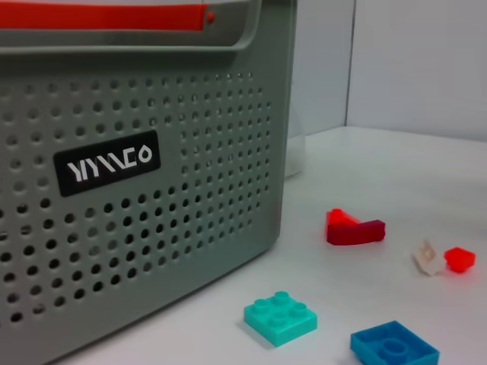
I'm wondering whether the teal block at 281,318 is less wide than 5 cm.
yep
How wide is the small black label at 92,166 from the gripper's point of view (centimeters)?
2 cm
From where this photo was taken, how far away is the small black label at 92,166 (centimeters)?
23 cm
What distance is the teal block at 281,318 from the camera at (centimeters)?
27 cm
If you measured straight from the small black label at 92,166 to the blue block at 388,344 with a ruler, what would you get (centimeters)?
18 cm
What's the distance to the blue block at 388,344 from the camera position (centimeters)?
24 cm
